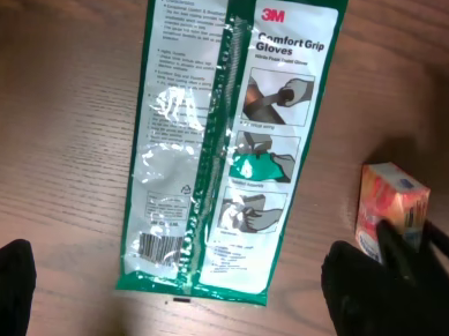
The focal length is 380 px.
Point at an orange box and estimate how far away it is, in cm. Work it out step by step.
Location: (395, 196)
Opposite edges: (359, 208), (425, 216)
Apparent span = sqrt((425 - 359)**2 + (216 - 208)**2) = 66 px
Actual span ~ 4.9 cm
Depth = focal length * actual span / apparent span = 380 * 4.9 / 66 = 28.2 cm
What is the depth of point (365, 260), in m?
0.079
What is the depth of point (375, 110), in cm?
29.0
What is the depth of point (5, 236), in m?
0.338
